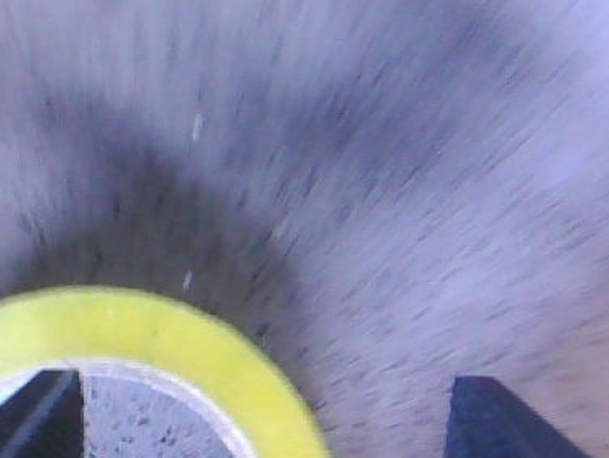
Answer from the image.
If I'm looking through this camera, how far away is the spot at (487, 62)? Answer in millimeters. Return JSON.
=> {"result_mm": 249}
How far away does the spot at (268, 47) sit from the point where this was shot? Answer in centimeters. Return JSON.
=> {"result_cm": 24.0}
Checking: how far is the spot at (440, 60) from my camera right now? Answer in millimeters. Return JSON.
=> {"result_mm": 247}
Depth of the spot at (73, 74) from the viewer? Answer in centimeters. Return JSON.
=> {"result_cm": 23.0}
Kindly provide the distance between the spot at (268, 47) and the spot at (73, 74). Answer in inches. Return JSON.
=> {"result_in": 2.3}
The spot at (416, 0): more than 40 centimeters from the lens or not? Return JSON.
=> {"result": false}
